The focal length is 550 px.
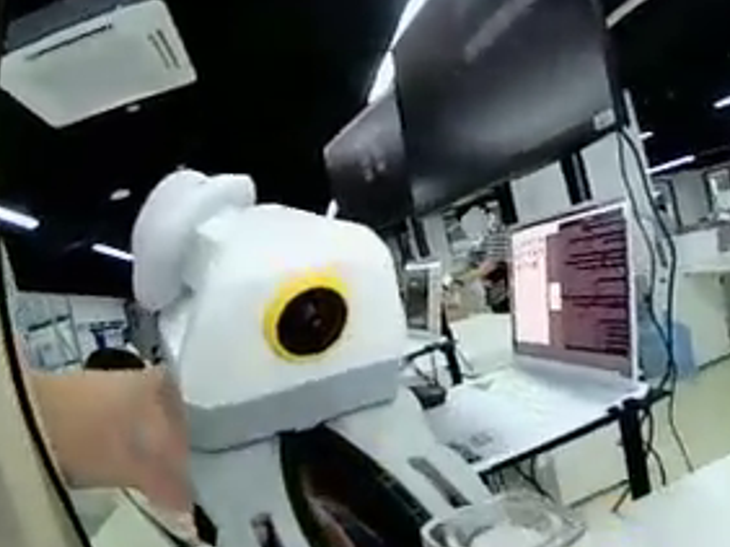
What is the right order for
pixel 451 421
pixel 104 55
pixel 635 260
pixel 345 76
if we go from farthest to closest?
1. pixel 345 76
2. pixel 104 55
3. pixel 451 421
4. pixel 635 260

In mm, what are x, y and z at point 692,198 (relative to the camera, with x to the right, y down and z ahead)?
(3108, -816, 4555)

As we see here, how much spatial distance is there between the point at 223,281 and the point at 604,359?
0.603m

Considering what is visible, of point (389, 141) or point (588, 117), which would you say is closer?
point (588, 117)

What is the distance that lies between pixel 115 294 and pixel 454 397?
17.206 ft

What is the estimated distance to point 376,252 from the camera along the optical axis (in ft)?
0.532

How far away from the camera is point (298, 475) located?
0.540ft

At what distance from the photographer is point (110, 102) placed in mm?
2820

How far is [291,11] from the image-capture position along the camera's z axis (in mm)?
2811

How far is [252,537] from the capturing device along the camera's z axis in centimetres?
13.7

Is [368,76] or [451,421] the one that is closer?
[451,421]

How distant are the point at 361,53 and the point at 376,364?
3.529 meters

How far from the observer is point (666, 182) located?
455.8 cm

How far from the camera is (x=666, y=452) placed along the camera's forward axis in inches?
82.11

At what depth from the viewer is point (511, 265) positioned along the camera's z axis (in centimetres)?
89.9

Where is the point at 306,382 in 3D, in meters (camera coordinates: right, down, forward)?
(-0.019, 0.033, 0.165)

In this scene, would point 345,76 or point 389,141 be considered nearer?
point 389,141

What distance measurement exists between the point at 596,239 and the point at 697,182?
4.966 meters

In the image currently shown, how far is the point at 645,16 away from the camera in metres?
3.204

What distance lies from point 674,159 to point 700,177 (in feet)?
1.140

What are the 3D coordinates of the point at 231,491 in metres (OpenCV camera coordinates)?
(-0.042, 0.062, 0.150)

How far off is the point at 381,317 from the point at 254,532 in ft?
0.247

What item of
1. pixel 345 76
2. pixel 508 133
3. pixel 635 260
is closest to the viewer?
pixel 635 260
